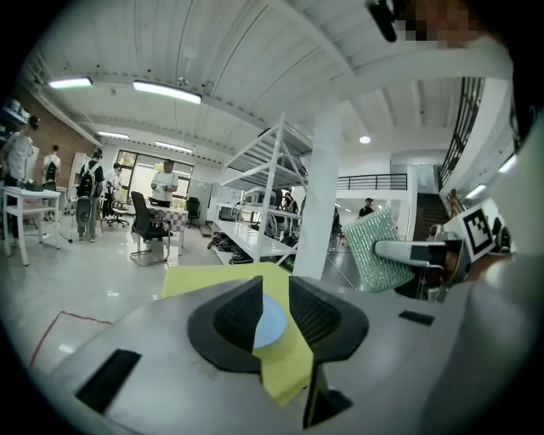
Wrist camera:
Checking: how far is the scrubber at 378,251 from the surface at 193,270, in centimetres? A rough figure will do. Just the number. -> 69
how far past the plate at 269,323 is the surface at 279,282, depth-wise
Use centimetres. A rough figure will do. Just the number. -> 29
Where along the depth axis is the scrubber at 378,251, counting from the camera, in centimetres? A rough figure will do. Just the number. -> 15
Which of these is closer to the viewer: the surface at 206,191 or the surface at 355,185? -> surface at 206,191
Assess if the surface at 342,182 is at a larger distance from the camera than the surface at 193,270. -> yes
